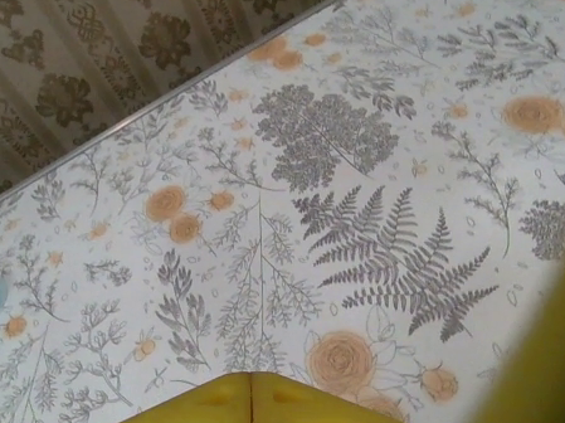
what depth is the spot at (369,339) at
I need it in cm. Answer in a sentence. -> I'd estimate 30.9 cm.
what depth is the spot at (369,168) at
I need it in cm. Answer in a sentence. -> I'd estimate 39.5 cm.
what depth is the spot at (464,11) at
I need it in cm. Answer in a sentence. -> I'd estimate 48.3 cm.
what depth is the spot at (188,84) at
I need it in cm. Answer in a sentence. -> I'd estimate 54.5 cm.
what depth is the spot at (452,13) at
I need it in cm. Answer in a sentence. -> I'd estimate 48.7 cm.
